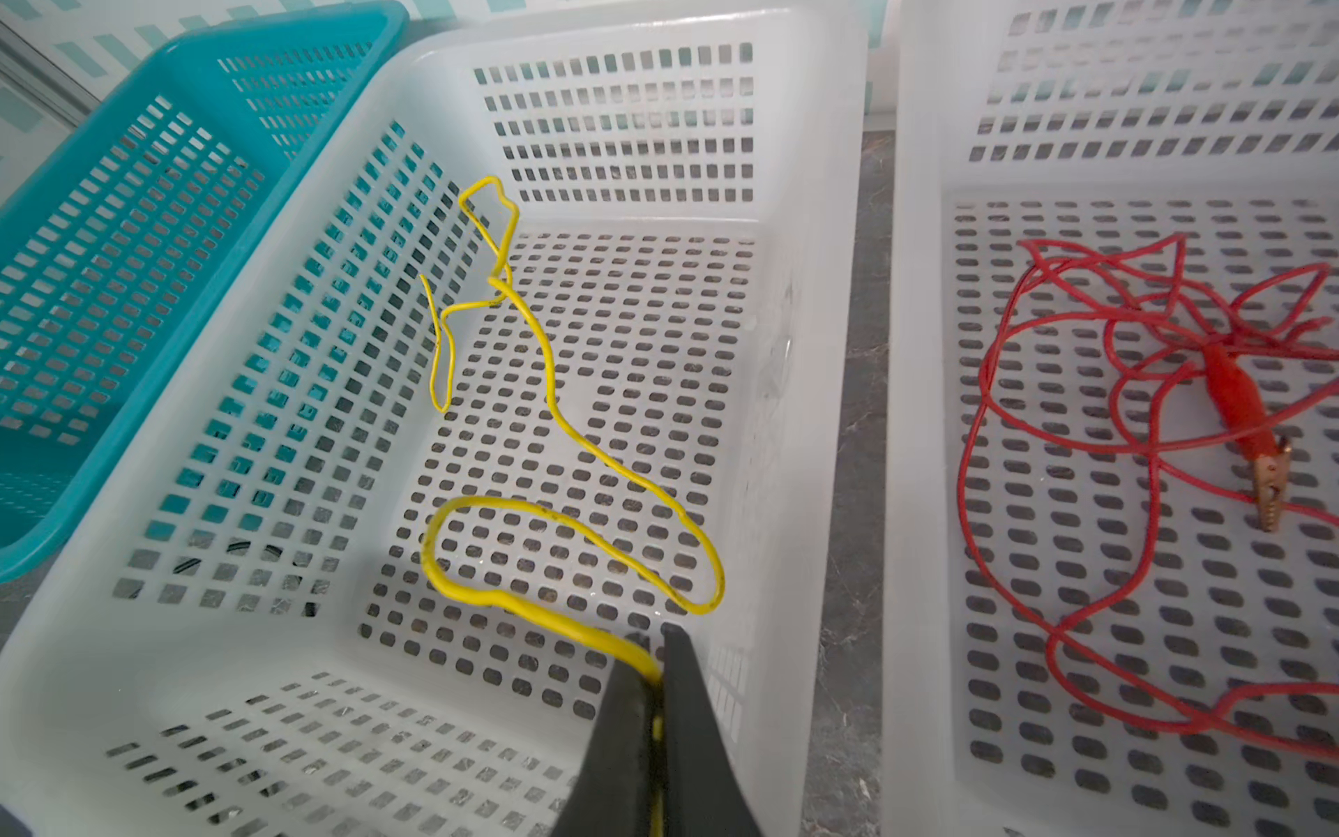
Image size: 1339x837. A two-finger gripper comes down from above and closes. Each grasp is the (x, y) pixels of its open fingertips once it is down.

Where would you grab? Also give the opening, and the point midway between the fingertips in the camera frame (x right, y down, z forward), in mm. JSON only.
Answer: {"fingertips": [[481, 636], [500, 564]], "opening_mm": 27, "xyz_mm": [-70, 79, 198]}

